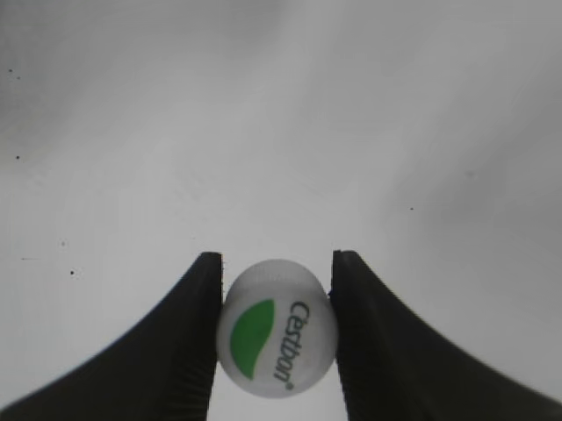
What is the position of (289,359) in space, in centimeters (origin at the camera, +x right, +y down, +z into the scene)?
(0.2, 4.0, 10.5)

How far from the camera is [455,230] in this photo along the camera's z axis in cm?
20.1

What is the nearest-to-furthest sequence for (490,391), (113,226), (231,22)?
1. (490,391)
2. (231,22)
3. (113,226)

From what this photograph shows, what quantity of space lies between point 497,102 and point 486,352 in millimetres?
122

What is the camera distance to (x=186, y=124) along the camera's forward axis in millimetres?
190

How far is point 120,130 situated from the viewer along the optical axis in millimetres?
191

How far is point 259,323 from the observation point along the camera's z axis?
102 millimetres

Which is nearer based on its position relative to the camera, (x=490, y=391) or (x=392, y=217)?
(x=490, y=391)

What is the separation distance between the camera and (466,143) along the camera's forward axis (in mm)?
192

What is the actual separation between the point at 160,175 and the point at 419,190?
0.12 m

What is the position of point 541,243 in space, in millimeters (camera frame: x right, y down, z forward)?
(120, 23, 202)

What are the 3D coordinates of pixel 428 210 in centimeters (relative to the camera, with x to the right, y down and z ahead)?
(6.7, 0.8, 19.9)

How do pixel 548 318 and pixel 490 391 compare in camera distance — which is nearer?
pixel 490 391

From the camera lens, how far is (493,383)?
6.3cm

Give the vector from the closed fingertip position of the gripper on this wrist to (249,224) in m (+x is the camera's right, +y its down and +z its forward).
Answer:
(-0.014, -0.012, 0.080)

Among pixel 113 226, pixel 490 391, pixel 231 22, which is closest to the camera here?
pixel 490 391

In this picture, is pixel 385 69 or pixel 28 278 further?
pixel 28 278

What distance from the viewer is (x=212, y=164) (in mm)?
194

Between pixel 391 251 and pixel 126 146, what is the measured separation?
0.13 m

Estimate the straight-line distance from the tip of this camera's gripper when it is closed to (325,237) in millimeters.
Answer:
84

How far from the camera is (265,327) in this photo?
0.336 ft

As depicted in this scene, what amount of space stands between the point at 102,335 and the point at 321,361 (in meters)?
0.15

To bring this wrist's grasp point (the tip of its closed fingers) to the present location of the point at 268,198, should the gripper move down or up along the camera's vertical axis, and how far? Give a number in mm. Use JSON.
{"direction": "up", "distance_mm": 24}

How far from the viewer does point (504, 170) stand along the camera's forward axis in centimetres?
19.5

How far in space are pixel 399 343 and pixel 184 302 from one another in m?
0.04

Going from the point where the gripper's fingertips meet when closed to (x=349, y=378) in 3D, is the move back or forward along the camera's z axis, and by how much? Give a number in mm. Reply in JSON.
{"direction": "back", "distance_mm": 22}

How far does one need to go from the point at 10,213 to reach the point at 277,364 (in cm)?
16.0
